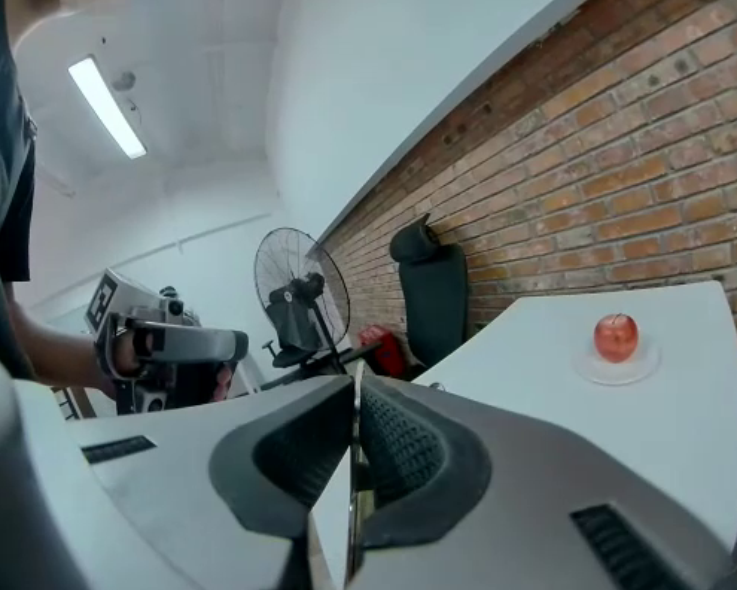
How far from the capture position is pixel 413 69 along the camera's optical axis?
52.0cm

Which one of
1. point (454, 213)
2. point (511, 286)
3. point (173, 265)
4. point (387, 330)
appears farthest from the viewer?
point (173, 265)

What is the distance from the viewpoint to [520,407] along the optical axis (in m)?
0.327

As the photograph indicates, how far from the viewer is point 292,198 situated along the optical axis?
2.316 m

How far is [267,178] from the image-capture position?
272.6cm

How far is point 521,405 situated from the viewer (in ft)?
1.077

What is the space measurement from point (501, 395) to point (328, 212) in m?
1.545

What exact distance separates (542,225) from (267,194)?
3.122 m

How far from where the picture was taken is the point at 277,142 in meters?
2.031

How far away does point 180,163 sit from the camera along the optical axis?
7.168ft

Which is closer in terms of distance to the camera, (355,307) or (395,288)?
(395,288)

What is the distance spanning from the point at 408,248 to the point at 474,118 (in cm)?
55.7

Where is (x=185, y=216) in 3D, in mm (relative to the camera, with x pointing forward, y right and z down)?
(2315, -2397, -978)

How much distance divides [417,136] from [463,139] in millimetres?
171

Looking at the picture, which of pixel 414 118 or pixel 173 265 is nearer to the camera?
pixel 414 118

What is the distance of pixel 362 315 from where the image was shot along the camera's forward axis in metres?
2.210

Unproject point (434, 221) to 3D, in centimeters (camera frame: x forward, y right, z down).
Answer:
(95.4, 29.6, -32.5)
